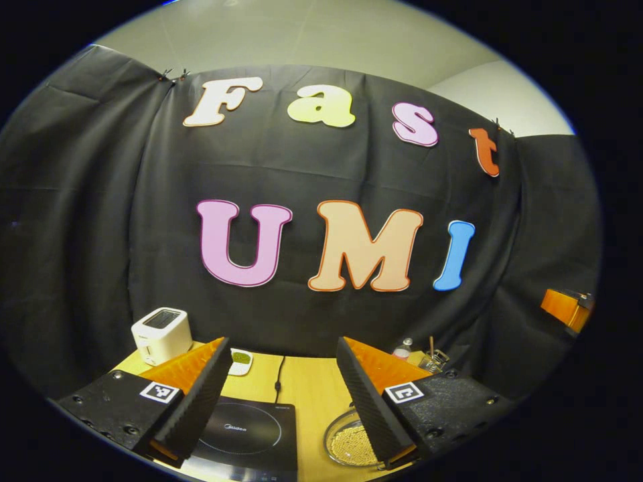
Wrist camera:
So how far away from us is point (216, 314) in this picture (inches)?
~23.4 in
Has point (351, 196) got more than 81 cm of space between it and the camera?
no
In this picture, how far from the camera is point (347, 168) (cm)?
~59.9 cm
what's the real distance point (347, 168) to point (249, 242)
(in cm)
~38.3 cm
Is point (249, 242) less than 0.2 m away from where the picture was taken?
no
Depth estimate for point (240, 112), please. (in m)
~0.566 m
